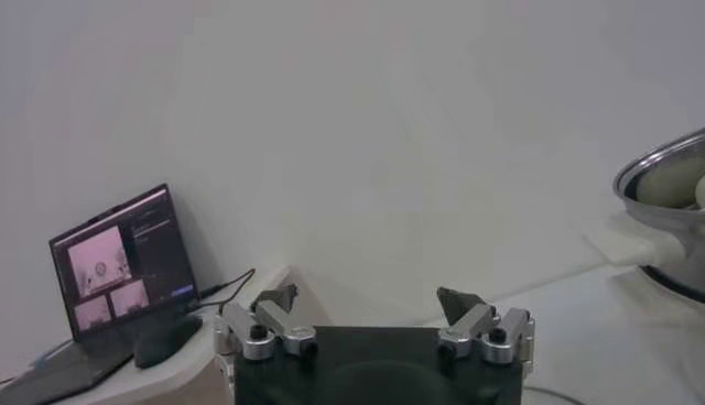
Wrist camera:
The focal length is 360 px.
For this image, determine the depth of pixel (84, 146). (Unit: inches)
That's 31.3 inches.

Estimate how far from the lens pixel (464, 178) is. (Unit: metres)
That's 0.645 metres.

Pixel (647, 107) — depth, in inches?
22.4 inches, roughly.

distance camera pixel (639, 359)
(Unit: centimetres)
It's 41.8 centimetres away.

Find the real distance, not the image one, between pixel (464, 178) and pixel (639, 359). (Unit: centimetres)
Close to 34.8 centimetres.

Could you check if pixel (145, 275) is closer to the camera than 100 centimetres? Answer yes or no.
Yes.

